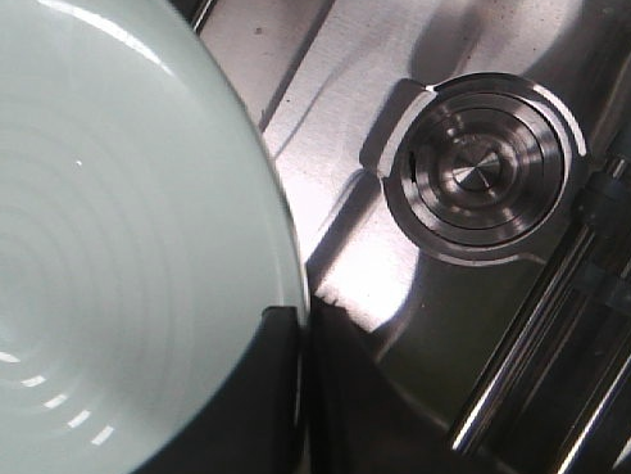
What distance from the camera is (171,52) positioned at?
127 millimetres

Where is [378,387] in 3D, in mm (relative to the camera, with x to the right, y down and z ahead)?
(9, 21, 89)

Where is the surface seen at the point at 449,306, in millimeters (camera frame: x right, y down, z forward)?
(93, 48, 442)

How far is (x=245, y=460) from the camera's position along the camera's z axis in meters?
0.070

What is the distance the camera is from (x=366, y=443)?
0.245 ft

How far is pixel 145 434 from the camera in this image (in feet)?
0.481

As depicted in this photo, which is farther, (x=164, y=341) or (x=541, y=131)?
(x=541, y=131)

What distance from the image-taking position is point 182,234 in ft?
0.469

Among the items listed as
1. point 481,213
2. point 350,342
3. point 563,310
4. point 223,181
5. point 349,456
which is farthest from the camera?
point 481,213

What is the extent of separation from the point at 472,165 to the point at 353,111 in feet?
0.336

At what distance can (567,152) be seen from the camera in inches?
16.60

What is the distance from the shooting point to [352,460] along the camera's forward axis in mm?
71

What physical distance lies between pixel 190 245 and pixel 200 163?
0.064 feet

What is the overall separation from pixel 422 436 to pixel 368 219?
397mm

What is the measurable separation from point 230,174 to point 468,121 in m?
0.355

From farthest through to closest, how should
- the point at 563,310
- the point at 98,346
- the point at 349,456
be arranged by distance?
the point at 563,310
the point at 98,346
the point at 349,456

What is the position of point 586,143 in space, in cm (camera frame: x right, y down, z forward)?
(17.8, -6.2, 41.6)

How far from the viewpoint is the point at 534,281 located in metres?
0.428

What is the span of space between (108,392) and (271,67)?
414 millimetres

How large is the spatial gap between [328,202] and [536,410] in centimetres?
20.2

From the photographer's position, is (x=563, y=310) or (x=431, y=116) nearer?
(x=563, y=310)

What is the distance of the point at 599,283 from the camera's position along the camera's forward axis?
0.388 metres

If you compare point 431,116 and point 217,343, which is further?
point 431,116
